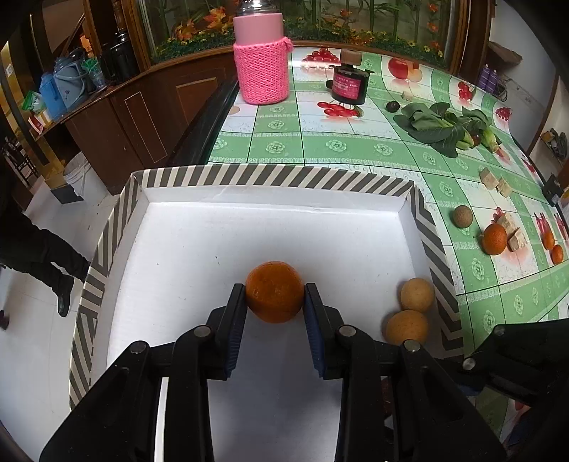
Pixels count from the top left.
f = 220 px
Slicing the image top to bottom at a point between the brown round fruit near x=462, y=216 and the pink knitted jar near x=262, y=58, would the pink knitted jar near x=262, y=58 be in the left or right half?

Left.

If the brown round fruit near x=462, y=216 slid into the pink knitted jar near x=262, y=58, which way would the pink knitted jar near x=262, y=58 get knocked from the camera's view, left or right?

Left.

Does reaching the orange near x=274, y=292 with the camera take a longer move than reaching the pink knitted jar near x=262, y=58?

No.

A time-of-flight sensor at the camera times light round trips. Which gives the longer round trip: the brown round fruit near x=462, y=216 or the pink knitted jar near x=262, y=58?

The pink knitted jar.

